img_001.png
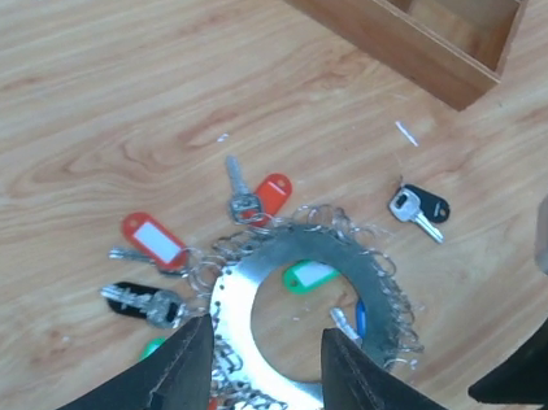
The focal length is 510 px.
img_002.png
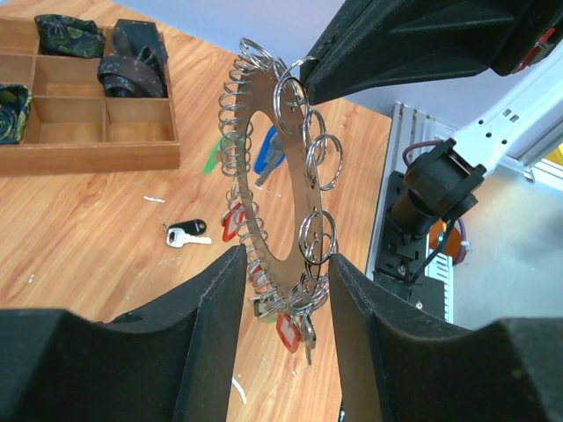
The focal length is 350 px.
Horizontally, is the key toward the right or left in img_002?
left
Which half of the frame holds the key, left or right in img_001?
right
